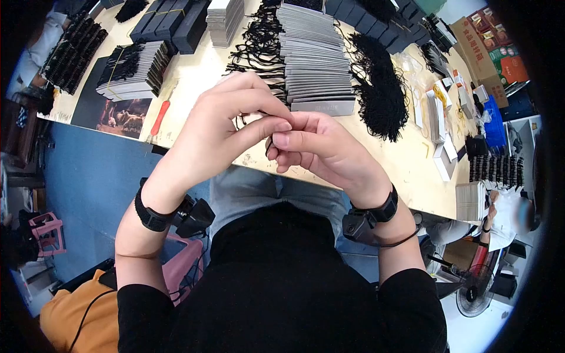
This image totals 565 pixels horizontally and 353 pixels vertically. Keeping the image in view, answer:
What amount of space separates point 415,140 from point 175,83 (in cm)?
55.0

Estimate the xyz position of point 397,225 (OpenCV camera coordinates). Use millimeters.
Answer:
(205, 81, 233)

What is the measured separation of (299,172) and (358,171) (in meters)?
0.130

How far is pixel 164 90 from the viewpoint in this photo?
268 mm

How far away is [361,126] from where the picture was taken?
1.030ft

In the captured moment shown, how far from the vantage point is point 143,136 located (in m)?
0.263

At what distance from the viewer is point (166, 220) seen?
181 millimetres

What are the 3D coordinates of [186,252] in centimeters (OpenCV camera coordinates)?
(-41.7, 38.2, 76.7)

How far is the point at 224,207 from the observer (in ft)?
1.379

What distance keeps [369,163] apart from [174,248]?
107.8 cm

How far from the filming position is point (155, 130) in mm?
265

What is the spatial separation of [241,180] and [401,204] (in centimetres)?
34.4

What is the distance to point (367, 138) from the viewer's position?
0.316 m

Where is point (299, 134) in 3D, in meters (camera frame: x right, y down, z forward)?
(0.026, -0.037, 0.161)

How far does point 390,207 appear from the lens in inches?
8.05

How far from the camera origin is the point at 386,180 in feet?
0.639

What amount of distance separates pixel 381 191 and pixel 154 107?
387 millimetres
